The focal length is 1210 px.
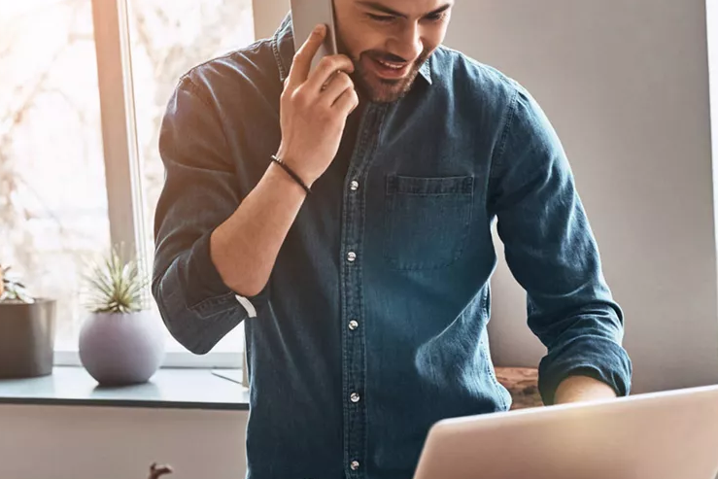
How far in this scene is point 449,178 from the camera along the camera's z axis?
5.92 ft

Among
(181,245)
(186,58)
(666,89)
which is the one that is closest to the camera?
(181,245)

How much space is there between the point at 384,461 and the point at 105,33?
199cm

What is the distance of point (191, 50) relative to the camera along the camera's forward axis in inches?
131

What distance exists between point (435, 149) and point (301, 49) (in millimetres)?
262

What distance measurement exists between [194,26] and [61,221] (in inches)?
27.3

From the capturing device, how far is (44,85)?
3.48 m

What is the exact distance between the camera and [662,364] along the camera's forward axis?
2.58 meters

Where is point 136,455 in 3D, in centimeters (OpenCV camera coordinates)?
(-55, 53, 300)

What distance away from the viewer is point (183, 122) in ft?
5.86

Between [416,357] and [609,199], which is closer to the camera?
[416,357]

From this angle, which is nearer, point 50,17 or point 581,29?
point 581,29

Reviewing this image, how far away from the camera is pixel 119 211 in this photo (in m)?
3.40

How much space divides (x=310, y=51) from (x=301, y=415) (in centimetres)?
53

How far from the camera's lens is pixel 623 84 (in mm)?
2564

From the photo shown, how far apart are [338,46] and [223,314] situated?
1.36ft

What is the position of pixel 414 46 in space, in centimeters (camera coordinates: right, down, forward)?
(8, -27, 167)

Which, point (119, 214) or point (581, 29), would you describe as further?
point (119, 214)

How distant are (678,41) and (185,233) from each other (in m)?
1.28

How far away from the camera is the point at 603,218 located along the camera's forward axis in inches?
102

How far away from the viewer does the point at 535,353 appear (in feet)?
8.78

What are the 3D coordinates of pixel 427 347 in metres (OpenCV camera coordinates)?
(0.10, 0.16, 1.77)

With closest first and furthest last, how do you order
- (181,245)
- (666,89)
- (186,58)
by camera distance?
1. (181,245)
2. (666,89)
3. (186,58)
